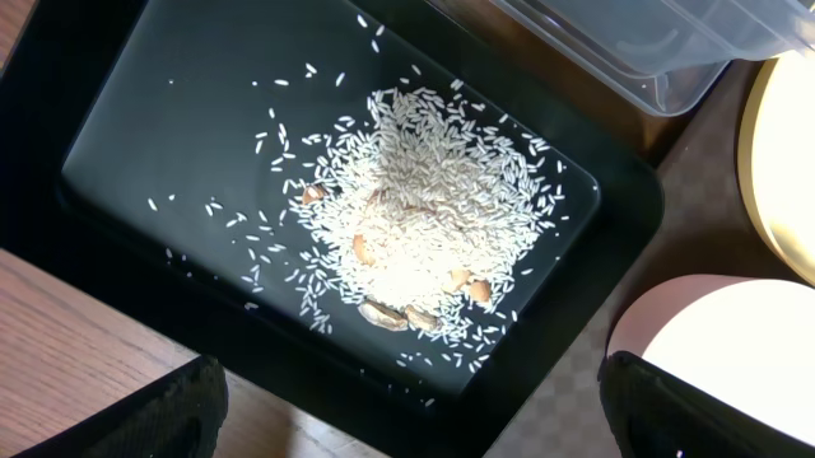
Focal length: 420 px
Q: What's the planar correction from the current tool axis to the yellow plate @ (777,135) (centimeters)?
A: Right: 19.7 cm and up: 2.1 cm
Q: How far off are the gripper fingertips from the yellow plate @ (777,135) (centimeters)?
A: Approx. 24.9 cm
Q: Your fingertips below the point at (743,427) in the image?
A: No
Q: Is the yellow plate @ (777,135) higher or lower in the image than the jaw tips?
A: Higher
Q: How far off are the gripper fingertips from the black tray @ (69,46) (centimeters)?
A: Approx. 20.4 cm
